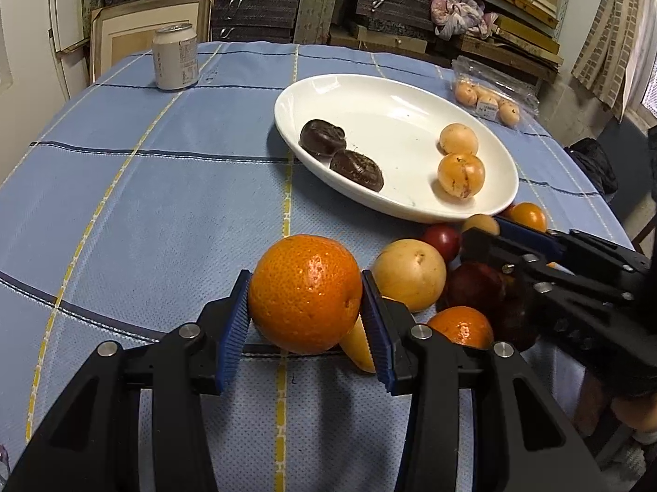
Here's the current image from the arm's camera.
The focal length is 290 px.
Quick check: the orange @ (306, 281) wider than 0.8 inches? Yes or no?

Yes.

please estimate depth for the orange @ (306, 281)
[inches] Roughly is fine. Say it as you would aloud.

Four inches.

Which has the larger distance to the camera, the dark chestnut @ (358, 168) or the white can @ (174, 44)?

The white can.

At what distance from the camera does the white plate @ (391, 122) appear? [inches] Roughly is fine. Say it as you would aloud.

Thirteen inches.

